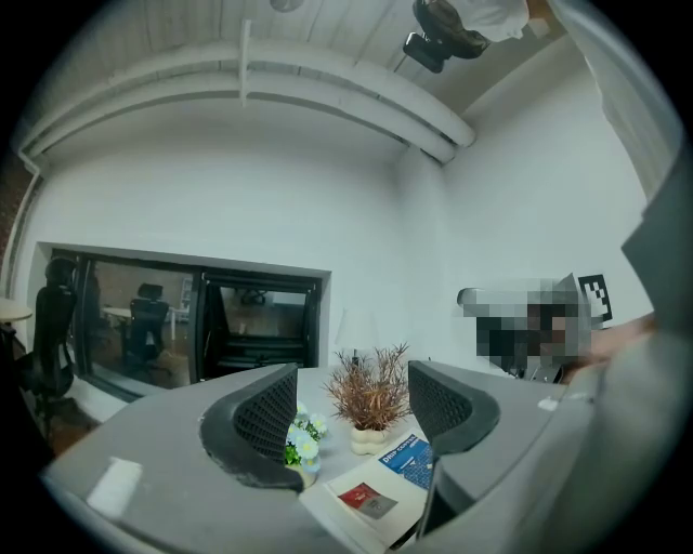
The camera is separated from pixel (497, 286) by 29.2 inches.
Going straight from pixel (375, 401) to pixel (219, 269) covers 48.8 inches.
In the depth comparison of pixel (219, 269) and pixel (300, 330), the closer one is pixel (219, 269).
Looking at pixel (375, 401) and pixel (405, 220), the camera sits closer to pixel (375, 401).
The distance from the camera to pixel (211, 302) is 41.2 inches.
distance from pixel (405, 220) to pixel (300, 330) is roughly 50.5 inches
The segment joining pixel (410, 150) and pixel (497, 286) has a length of 51.3 inches.
Relative to the camera, pixel (410, 150) sits at a depth of 46.8 inches.
